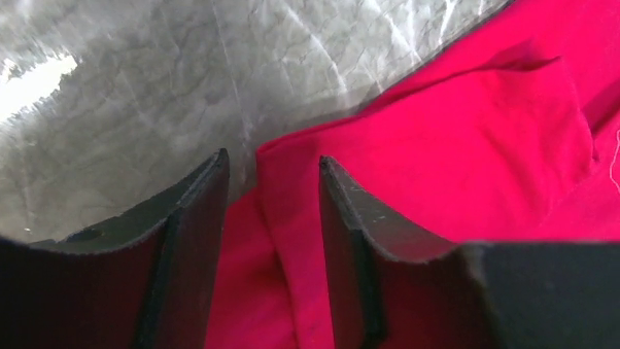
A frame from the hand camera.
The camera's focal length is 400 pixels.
Is the gripper to the left of the red cloth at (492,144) in the image? Yes
Forward gap along the tool axis between gripper tips and the red cloth? Approx. 4.1 centimetres
